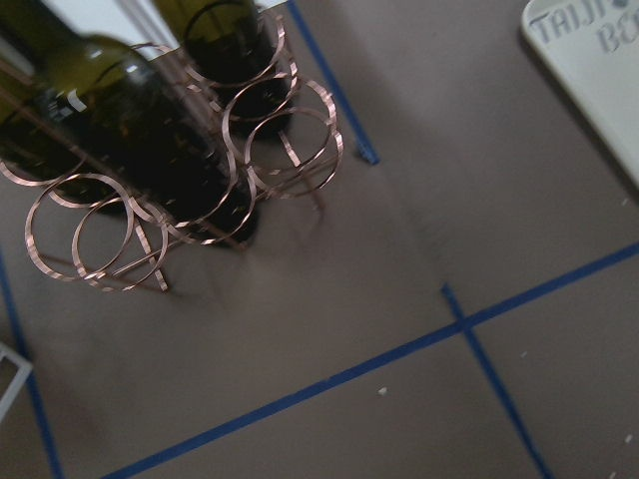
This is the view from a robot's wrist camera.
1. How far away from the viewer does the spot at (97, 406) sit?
17.3 inches
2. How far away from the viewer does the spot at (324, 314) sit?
17.1 inches
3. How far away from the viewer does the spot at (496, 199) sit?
17.3 inches
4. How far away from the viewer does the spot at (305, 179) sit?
18.2 inches
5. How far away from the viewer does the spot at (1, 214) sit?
19.5 inches
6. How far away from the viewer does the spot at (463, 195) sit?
17.5 inches
